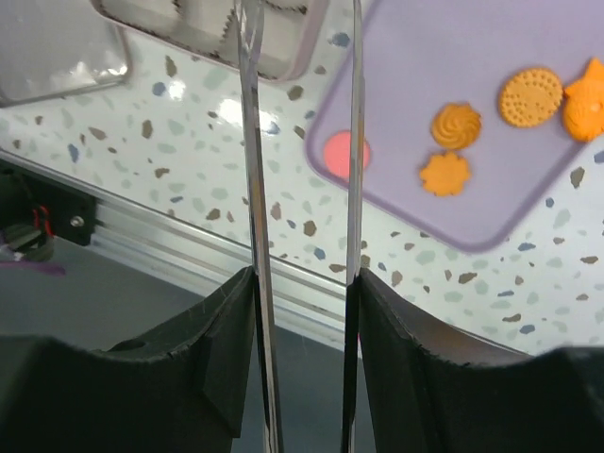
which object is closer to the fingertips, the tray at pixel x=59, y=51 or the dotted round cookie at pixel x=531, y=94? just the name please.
The dotted round cookie.
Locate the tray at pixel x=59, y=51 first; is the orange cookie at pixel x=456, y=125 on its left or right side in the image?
Right.
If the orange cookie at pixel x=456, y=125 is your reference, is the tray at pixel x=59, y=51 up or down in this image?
Up.
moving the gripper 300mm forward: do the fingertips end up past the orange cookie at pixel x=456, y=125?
Yes.
